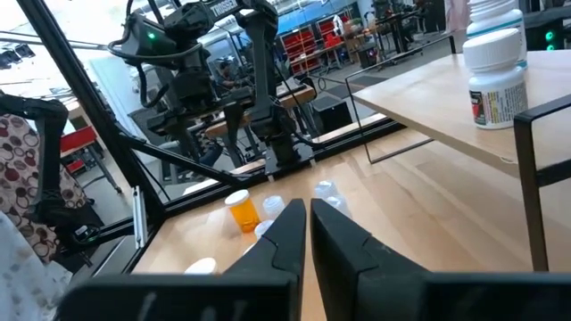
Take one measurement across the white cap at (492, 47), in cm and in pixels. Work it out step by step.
Real size ≈ 2.4 cm
Opposite edges: (490, 33), (495, 66)
Apparent size = sqrt((495 - 490)^2 + (66 - 33)^2) = 33 px
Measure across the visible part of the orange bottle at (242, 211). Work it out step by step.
Real size ≈ 3.9 cm
Opposite edges: (234, 217), (253, 205)
Apparent size = sqrt((253 - 234)^2 + (217 - 205)^2) = 22 px
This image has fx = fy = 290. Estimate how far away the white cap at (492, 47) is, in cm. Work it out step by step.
Depth = focal length * real size / apparent size = 290 * 2.4 / 33 = 21.1 cm
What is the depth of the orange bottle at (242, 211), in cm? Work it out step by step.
Depth = focal length * real size / apparent size = 290 * 3.9 / 22 = 51.4 cm
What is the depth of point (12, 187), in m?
2.37
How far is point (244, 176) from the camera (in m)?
0.72
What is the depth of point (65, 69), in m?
0.60
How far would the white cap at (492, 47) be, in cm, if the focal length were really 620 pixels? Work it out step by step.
Depth = focal length * real size / apparent size = 620 * 2.4 / 33 = 45.1 cm
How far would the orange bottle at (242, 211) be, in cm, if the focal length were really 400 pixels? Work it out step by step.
Depth = focal length * real size / apparent size = 400 * 3.9 / 22 = 70.9 cm
